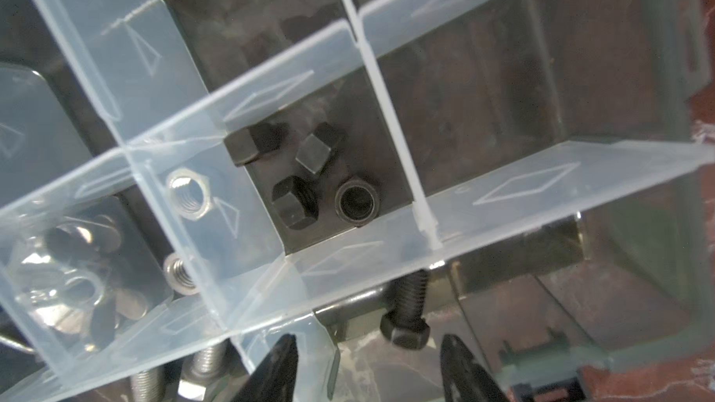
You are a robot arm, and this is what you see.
1. Coming at the silver bolts @ 203,370 from the same side as the black nuts @ 316,153: is that the right or left in the camera image?
right
2. Would choosing the silver bolts @ 203,370 be an error if the request was for whichever of the silver bolts @ 203,370 and the black bolt @ 404,313 is further right in the image?
yes
